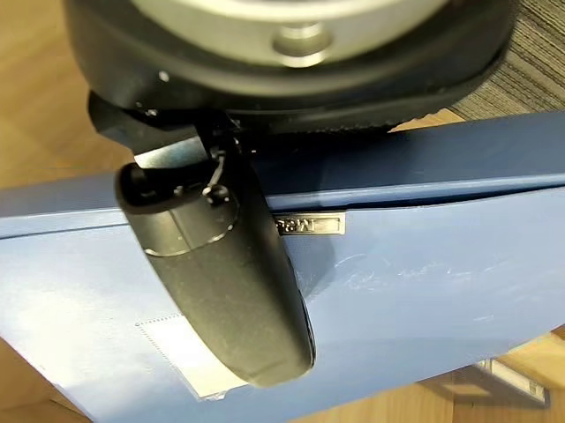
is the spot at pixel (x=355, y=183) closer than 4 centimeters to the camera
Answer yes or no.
No.
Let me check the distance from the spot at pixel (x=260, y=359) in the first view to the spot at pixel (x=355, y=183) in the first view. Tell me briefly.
Roughly 5.8 centimeters in a straight line.
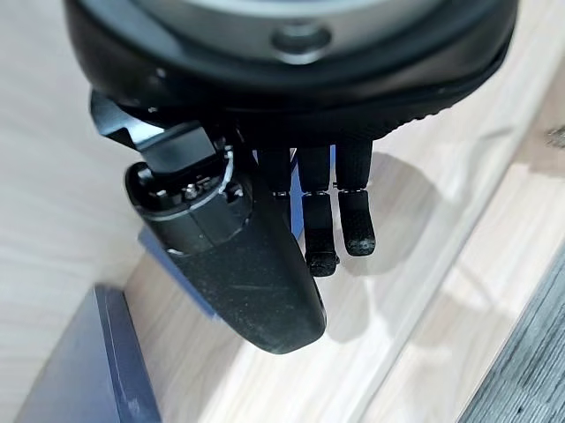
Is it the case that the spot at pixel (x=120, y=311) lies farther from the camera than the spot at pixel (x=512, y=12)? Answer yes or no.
Yes.
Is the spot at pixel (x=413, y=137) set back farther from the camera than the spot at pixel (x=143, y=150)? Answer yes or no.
Yes.
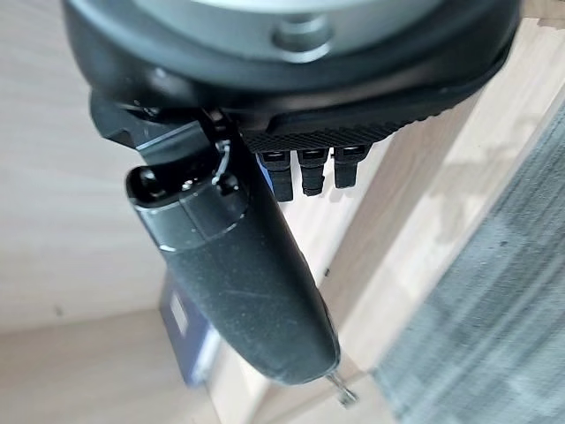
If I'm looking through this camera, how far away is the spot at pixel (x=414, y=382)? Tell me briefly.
It's 63.9 centimeters away.
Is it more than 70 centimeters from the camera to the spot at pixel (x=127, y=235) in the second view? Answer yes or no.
No.
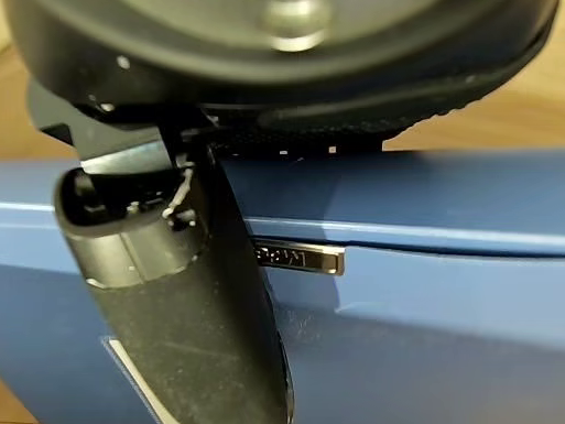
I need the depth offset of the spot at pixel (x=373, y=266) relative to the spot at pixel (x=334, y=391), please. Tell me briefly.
Close to -3.0 centimeters.
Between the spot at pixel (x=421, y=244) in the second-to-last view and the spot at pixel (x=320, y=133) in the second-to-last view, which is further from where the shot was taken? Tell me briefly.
It's the spot at pixel (x=421, y=244) in the second-to-last view.
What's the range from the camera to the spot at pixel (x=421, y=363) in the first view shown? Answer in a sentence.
The spot at pixel (x=421, y=363) in the first view shown sits about 16.5 centimeters away.
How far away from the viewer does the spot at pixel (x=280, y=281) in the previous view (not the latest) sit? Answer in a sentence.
The spot at pixel (x=280, y=281) in the previous view (not the latest) sits about 6.3 centimeters away.
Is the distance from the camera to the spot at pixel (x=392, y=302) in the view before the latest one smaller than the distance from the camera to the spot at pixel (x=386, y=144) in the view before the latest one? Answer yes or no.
No.
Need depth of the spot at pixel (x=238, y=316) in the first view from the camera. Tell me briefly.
Looks like 6.4 centimeters.
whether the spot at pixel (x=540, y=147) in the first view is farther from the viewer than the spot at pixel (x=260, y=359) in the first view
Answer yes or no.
Yes.
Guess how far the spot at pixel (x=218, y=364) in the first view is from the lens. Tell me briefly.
About 14.8 centimeters from the camera.
